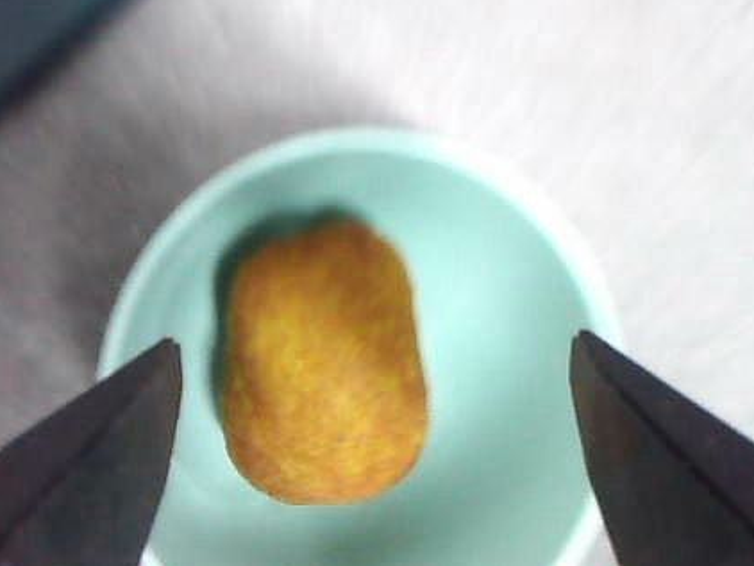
In this image, the depth of the golden fruit is roughly 20 cm.
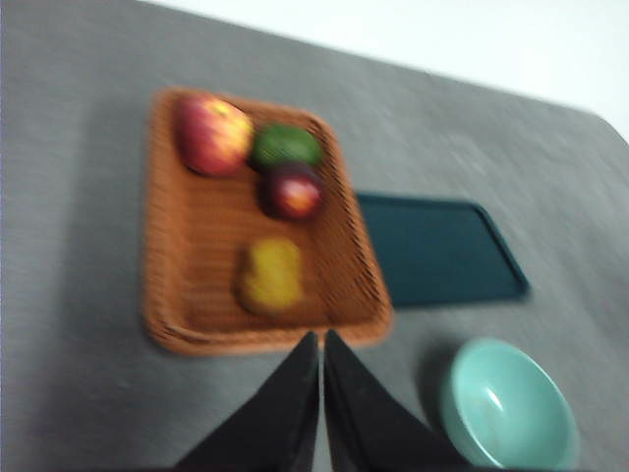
In this image, the depth of the wicker basket is roughly 38 cm.
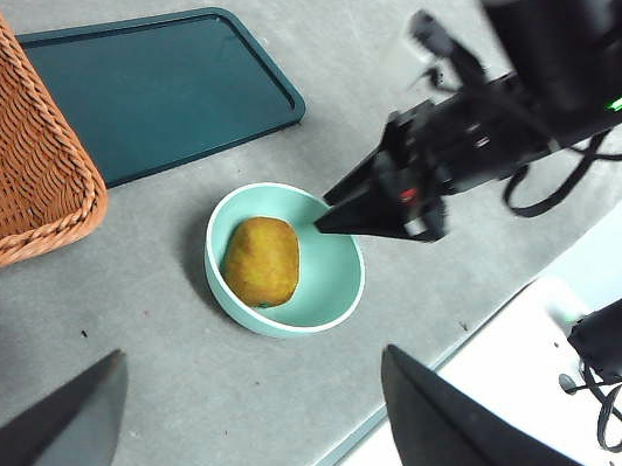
In this image, the depth of the brown fruit is roughly 37 cm.
